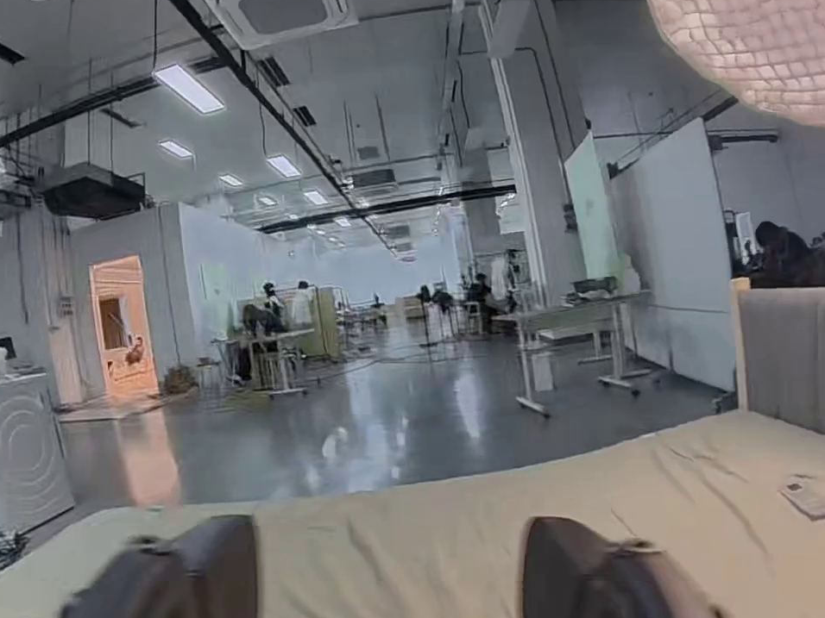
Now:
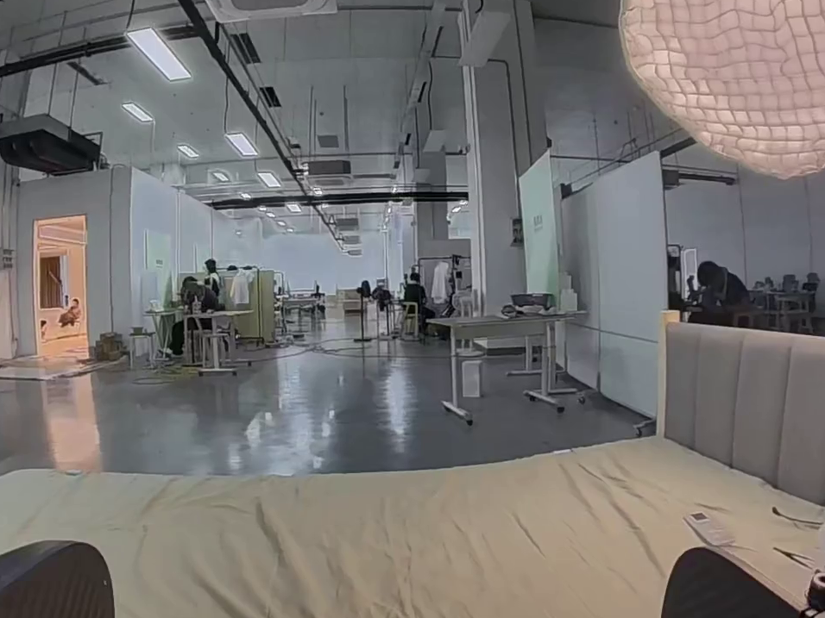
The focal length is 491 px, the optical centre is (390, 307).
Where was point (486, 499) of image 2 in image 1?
[577, 493]
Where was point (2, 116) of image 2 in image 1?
[43, 170]
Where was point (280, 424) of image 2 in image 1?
[355, 438]
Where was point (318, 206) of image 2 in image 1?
[367, 218]
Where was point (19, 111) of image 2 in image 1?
[59, 162]
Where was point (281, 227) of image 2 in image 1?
[333, 243]
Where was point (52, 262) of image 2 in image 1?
[111, 304]
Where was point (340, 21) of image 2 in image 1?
[363, 32]
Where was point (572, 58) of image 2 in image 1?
[599, 35]
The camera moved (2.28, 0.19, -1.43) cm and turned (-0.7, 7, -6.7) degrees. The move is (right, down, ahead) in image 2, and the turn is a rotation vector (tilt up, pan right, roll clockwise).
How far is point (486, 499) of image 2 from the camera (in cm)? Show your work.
In image 1: (577, 493)
Lens distortion: too large to triangulate
Depth ~ 105.1 cm
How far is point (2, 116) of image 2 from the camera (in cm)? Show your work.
In image 1: (43, 170)
Lens distortion: too large to triangulate
Depth ~ 544.2 cm
